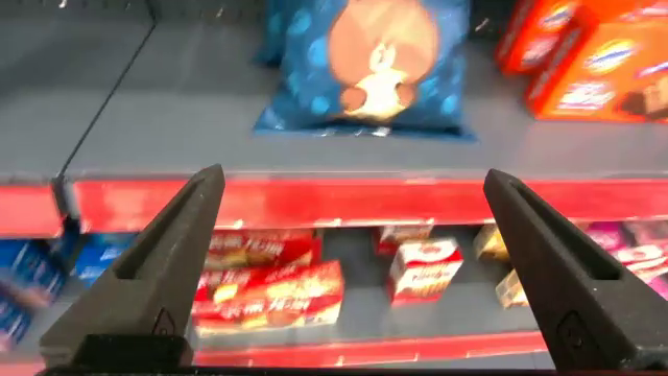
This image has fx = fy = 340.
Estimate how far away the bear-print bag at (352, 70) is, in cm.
28.2
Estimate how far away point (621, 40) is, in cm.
30.0
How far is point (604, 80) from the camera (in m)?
0.329
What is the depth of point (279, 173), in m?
0.278
